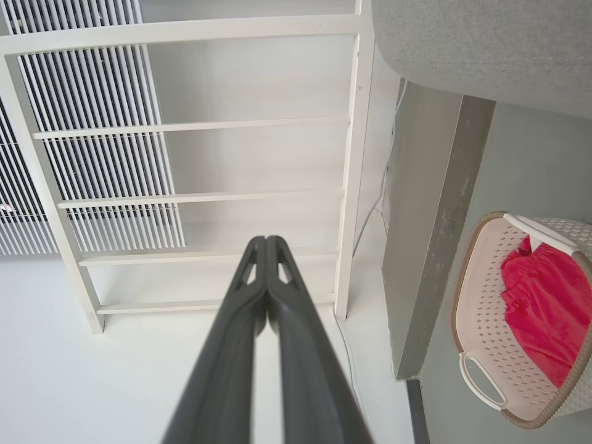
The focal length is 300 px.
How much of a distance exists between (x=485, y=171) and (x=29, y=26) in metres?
1.110

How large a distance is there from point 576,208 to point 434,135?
0.336 metres

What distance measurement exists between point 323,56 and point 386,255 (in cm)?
67.7

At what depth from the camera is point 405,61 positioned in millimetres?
363

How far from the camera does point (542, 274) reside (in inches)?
18.54

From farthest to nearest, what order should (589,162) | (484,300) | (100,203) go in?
1. (100,203)
2. (484,300)
3. (589,162)

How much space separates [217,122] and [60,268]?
2.807 feet

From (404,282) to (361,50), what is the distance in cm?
65.8

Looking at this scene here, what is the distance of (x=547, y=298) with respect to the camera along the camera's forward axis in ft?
1.501

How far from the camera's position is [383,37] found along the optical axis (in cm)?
39.0

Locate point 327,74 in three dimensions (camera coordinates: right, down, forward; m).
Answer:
(0.094, -0.432, 0.898)

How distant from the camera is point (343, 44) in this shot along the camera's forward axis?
2.821ft

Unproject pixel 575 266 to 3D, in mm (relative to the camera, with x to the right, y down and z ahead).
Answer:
(365, 58, 429)

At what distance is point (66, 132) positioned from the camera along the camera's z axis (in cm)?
70.5

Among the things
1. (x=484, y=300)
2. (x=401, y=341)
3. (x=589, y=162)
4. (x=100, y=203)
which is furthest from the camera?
(x=401, y=341)

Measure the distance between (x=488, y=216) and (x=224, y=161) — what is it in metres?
0.745

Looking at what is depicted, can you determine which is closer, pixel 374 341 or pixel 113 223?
pixel 113 223

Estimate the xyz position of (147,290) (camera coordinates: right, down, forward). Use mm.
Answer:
(-514, 242, 1008)

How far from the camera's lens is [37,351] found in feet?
3.056

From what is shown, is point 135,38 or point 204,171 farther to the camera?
point 204,171

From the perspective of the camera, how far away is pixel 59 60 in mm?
650

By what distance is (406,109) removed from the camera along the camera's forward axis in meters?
0.898

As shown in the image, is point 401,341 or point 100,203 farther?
point 401,341
